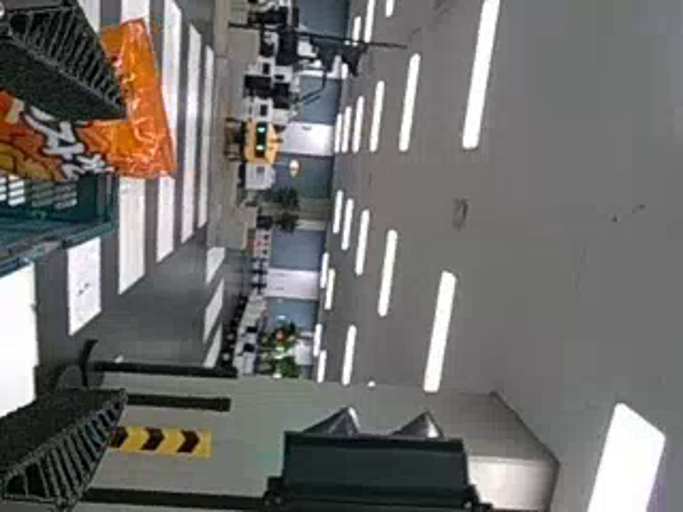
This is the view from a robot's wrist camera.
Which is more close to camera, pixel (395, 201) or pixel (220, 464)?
pixel (220, 464)

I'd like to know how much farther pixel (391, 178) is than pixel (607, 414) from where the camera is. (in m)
4.69 metres

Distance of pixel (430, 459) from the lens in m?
1.81 metres

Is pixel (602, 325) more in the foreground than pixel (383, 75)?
yes

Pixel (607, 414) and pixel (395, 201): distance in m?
4.60 metres

